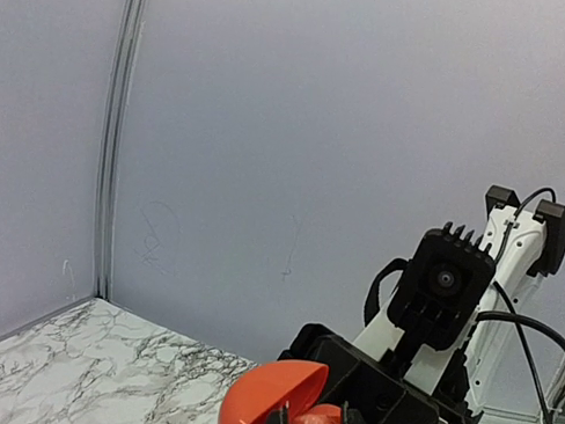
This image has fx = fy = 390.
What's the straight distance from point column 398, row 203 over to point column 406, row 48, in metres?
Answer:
0.264 meters
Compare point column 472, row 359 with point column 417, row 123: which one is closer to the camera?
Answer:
point column 472, row 359
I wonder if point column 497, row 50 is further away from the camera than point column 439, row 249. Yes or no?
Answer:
yes
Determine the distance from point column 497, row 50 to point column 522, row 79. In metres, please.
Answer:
0.063 meters
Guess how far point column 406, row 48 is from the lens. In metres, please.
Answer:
0.591 meters
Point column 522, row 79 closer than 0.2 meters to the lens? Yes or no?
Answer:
no
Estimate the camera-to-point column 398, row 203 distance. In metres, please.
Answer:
0.635 meters
